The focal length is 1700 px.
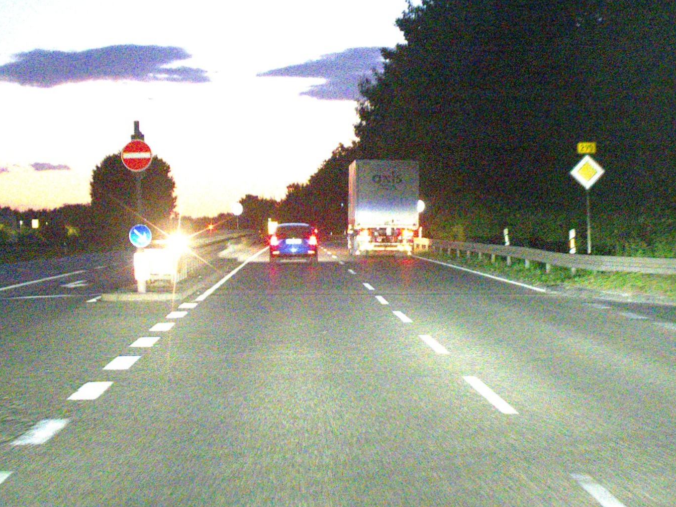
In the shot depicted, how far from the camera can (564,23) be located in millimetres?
56076

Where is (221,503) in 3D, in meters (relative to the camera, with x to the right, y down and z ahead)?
(-0.68, 1.44, 9.90)

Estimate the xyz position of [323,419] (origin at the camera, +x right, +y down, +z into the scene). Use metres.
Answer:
(-0.12, 1.36, 14.06)

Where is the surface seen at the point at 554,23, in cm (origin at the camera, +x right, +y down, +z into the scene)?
(691, -732, 5448)

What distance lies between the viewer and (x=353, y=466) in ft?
37.3

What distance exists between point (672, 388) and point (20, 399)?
6.26 meters

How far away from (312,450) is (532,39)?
4462 cm

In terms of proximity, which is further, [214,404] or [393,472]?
[214,404]

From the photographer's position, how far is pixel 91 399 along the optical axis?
1587cm

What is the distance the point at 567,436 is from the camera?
1292 cm

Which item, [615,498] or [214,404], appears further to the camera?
[214,404]

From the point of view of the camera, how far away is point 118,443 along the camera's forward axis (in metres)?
12.5

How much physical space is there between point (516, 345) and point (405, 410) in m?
8.07

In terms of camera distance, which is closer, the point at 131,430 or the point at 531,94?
the point at 131,430

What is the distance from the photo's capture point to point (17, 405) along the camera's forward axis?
1530 cm

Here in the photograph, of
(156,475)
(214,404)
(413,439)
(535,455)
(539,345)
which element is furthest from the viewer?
(539,345)

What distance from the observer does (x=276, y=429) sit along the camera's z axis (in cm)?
1348

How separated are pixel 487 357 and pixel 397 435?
7.65 m

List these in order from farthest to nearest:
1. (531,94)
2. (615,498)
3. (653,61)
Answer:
1. (531,94)
2. (653,61)
3. (615,498)

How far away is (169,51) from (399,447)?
2088 centimetres

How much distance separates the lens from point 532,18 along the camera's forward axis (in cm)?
5570

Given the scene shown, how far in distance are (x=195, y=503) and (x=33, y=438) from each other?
3.39 metres

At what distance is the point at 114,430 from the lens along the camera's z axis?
13.4m
